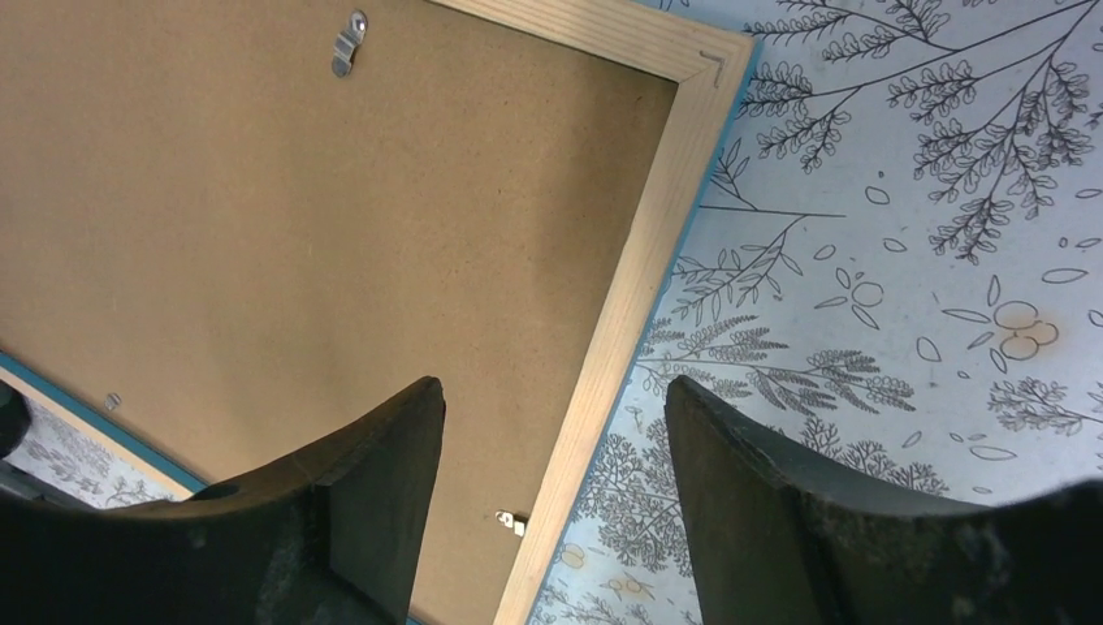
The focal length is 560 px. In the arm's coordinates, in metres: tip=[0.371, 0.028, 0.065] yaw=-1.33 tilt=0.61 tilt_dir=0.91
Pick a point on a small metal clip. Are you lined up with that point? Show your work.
Small metal clip: pixel (350, 38)
Where the gripper would land if lowered straight down: (604, 329)
Offset right in the picture ≈ -0.096 m
Offset up in the picture ≈ 0.088 m
Picture right, in the arm's axes = (cos(yaw), sin(yaw)) = (cos(-1.33), sin(-1.33)) = (0.238, -0.971)
Picture up, in the arm's axes = (-sin(yaw), cos(yaw)) = (0.971, 0.238)
Move = offset right × picture right + offset up × picture up = -0.096 × (0.238, -0.971) + 0.088 × (0.971, 0.238) = (0.063, 0.114) m
New position = tip + move = (0.371, 0.028) + (0.063, 0.114) = (0.434, 0.142) m
Length of the move = √(0.063² + 0.114²) = 0.130 m
Lined up (within 0.02 m)? 0.130 ≥ 0.02, so no
